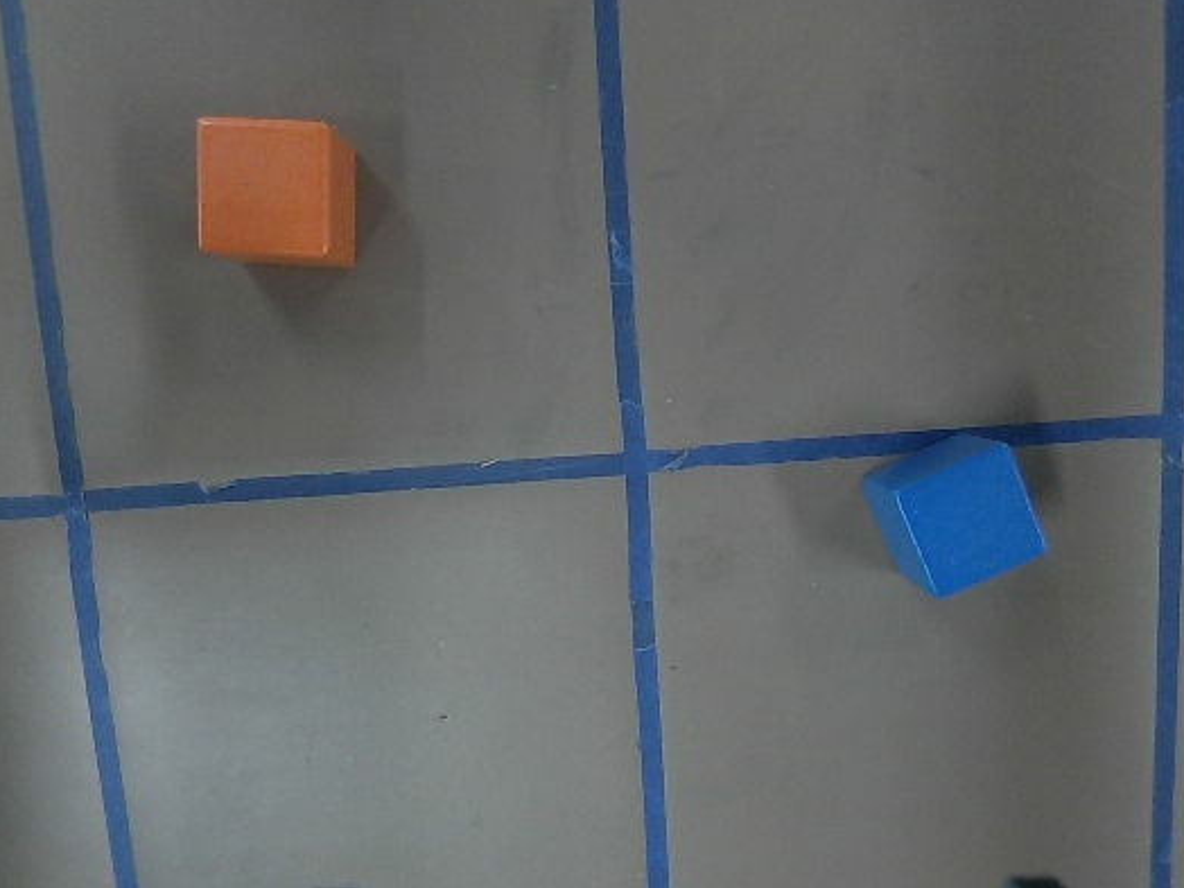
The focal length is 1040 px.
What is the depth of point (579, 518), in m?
0.462
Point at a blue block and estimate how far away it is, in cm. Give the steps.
Location: (956, 516)
Endpoints: (889, 543), (1024, 484)
Size in the image = √((1024 − 889)² + (543 − 484)²) = 147 px
True size ≈ 5.9 cm
Distance = focal length × true size ÷ size in the image = 1040 × 5.9 ÷ 147 = 41.7 cm
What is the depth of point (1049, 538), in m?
0.468
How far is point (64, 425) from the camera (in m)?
0.452
